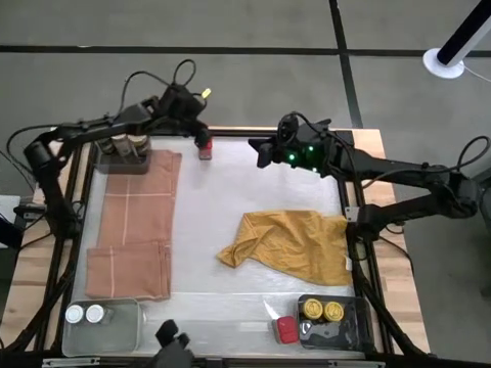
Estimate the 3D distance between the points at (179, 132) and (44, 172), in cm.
36.4
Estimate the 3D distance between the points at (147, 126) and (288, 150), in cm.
34.8
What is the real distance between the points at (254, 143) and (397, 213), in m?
0.404
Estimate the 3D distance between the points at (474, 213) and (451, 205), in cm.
5.8
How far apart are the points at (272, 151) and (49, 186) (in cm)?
54.0
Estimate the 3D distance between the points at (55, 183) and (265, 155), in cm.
50.6
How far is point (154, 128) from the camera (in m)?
0.821
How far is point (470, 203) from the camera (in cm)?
66.9
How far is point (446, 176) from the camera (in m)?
0.661
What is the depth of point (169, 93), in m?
0.801
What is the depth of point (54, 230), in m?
0.949
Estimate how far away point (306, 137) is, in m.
0.699
